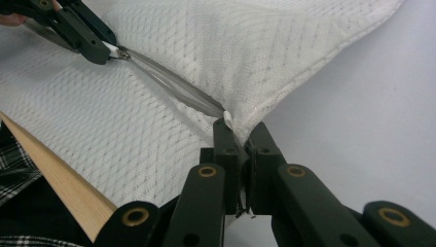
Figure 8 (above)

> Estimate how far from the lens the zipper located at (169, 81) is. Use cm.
16.5
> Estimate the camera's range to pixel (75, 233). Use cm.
21.5
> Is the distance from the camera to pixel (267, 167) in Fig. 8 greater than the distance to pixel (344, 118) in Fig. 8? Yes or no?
no
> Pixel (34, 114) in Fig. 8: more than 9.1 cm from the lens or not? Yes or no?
yes
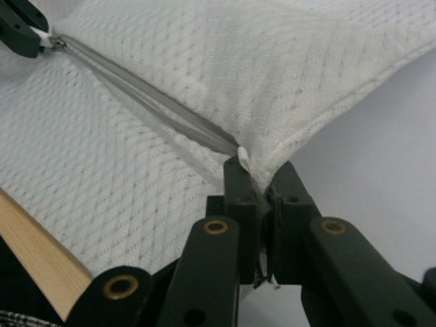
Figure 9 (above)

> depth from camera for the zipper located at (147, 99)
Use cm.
17.5
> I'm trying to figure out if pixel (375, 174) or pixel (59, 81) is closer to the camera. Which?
pixel (375, 174)
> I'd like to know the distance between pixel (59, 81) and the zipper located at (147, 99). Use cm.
8.3
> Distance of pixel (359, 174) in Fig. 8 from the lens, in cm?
13.8
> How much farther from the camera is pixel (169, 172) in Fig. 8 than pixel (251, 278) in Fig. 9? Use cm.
6.2
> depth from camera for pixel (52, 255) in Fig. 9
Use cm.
17.6
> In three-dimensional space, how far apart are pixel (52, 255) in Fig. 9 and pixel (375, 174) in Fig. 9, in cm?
18.6
